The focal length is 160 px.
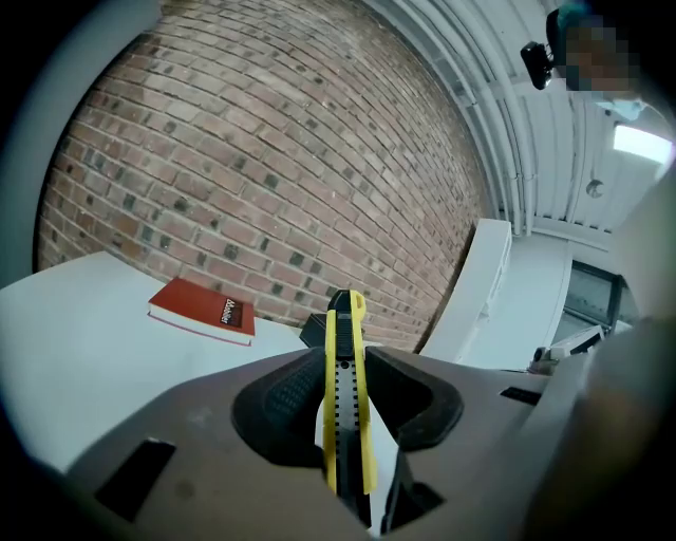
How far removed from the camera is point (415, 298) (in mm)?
905

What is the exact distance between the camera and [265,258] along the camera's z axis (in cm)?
45.2

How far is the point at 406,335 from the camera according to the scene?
975 millimetres

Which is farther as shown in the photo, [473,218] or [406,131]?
[473,218]

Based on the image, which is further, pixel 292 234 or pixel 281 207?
pixel 292 234

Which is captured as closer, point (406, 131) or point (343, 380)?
point (343, 380)

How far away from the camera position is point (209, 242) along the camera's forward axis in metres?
0.361

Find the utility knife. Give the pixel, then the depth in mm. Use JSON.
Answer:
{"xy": [344, 336], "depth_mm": 109}

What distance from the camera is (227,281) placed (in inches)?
16.17

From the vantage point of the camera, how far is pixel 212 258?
37.6 cm

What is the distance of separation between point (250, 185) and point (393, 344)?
1069 millimetres

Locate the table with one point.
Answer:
(74, 328)

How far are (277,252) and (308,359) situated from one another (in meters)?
0.433

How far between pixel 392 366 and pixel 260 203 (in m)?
0.478

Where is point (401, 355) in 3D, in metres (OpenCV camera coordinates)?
(0.034, 0.048, 0.079)

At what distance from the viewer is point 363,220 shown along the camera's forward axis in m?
0.583

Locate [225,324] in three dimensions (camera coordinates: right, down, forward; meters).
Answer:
(-0.256, 0.122, 0.300)

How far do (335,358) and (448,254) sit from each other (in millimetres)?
1175

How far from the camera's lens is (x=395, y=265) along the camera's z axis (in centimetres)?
73.6
